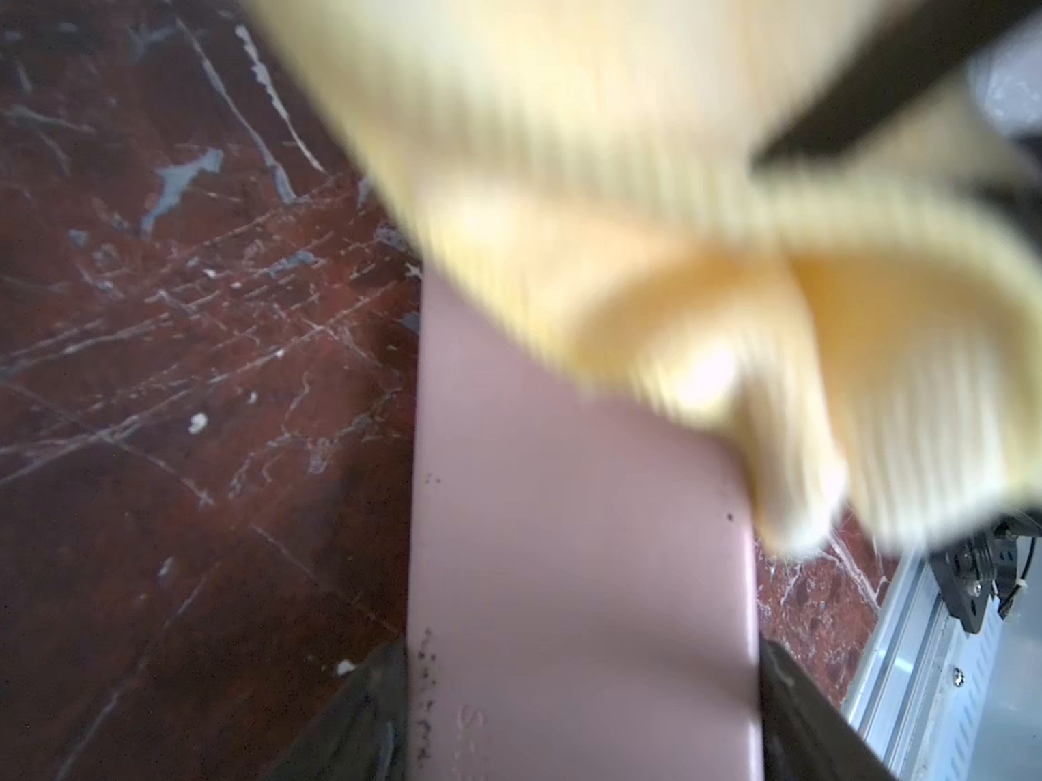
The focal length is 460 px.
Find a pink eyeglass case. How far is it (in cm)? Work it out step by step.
Pixel: (580, 603)
Endpoints: (411, 545), (752, 551)
Apparent span = √((752 - 411)² + (551 - 545)²) = 341 px
Actual span ≈ 6.6 cm
Depth = focal length × actual span / apparent span = 460 × 6.6 / 341 = 8.9 cm
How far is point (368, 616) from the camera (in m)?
0.108
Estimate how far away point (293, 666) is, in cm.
9.9
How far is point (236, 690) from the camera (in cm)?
9.3
